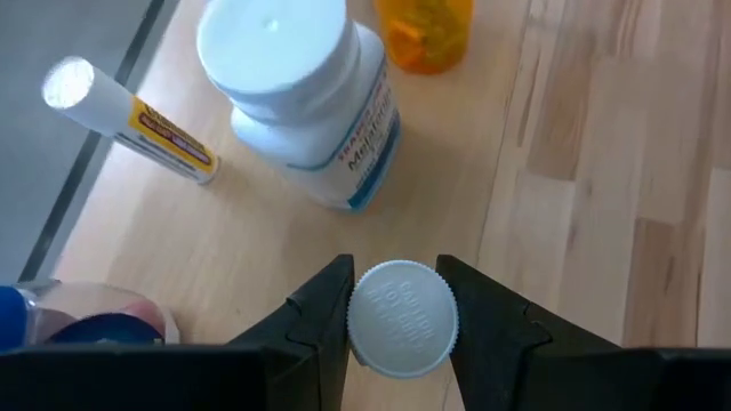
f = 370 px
[request] does the slim yellow-labelled vial near <136, 114> sit closer to the lens than the white blue-labelled bottle near <304, 103> does
[reply] No
[request] does the orange bottle near <425, 27> sit closer to the lens than the blue-lidded jar near <69, 325> does
[reply] No
[request] does pixel <81, 26> sit closer to the lens than the small white-capped bottle near <401, 317> does
[reply] No
[request] does pixel <86, 296> sit closer to the lens than pixel <393, 126> does
[reply] Yes
[request] does pixel <143, 227> sit closer to the lens than pixel <353, 40> does
[reply] No
[request] does pixel <222, 113> sit closer to the lens than pixel <146, 335> does
[reply] No
[request] I need the actual distance from the orange bottle near <425, 27> to the white blue-labelled bottle near <304, 103>, not the on-screen one. Measure in inches. Reply in plain English.
[reply] The Euclidean distance from the orange bottle near <425, 27> to the white blue-labelled bottle near <304, 103> measures 3.2 inches.
